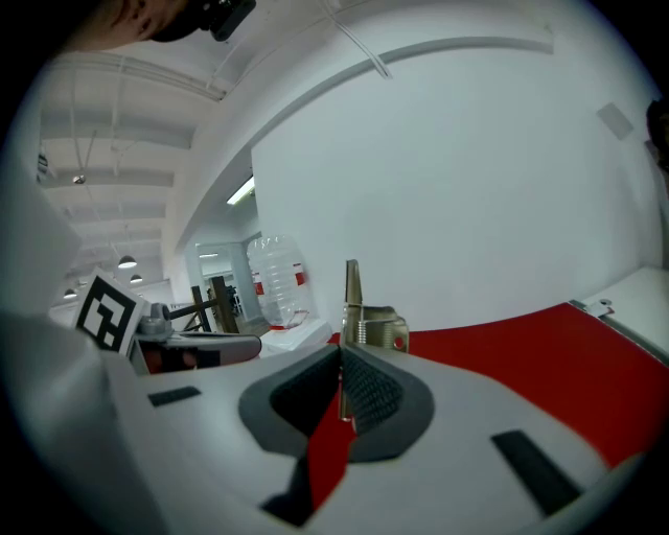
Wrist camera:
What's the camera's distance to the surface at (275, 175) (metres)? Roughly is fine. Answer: 0.90
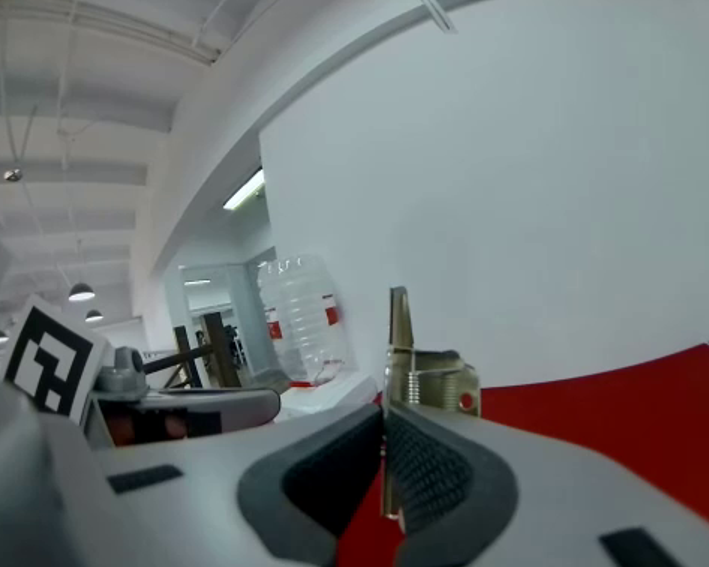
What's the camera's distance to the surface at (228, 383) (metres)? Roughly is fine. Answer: 1.81
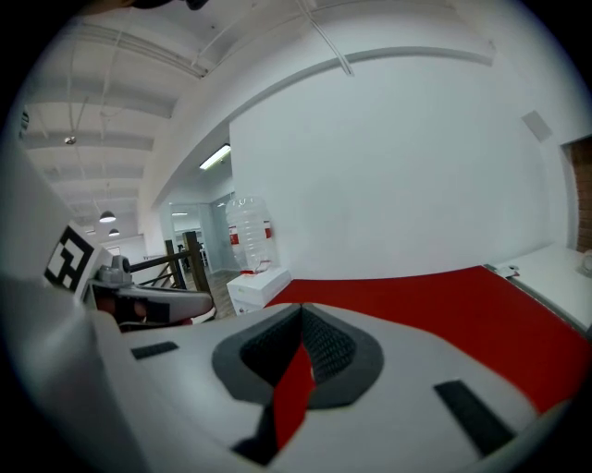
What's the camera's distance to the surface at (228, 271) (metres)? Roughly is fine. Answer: 4.30
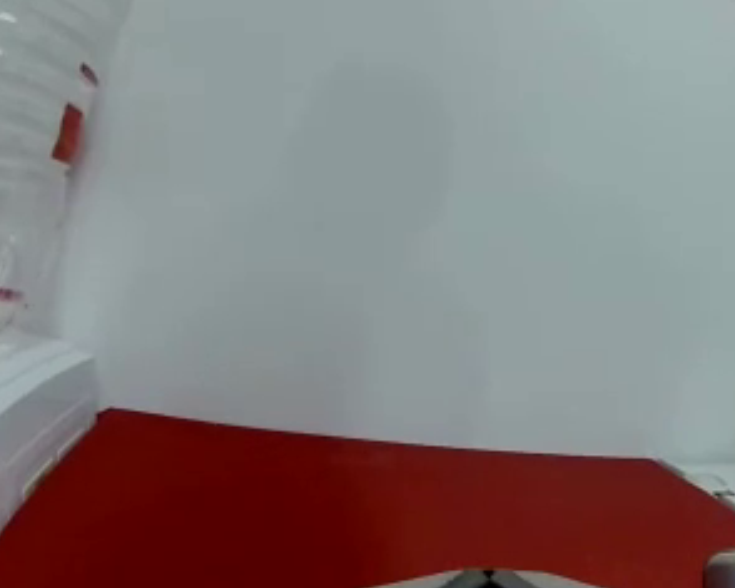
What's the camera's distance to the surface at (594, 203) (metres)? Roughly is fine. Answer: 0.64
